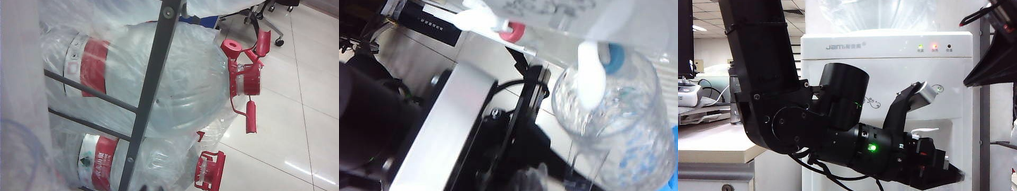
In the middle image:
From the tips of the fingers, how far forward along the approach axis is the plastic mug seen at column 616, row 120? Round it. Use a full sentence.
In the pointing direction, the distance still to close between the jaws and the plastic mug seen at column 616, row 120 is 0.09 m.
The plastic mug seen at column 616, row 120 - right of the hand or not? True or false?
true
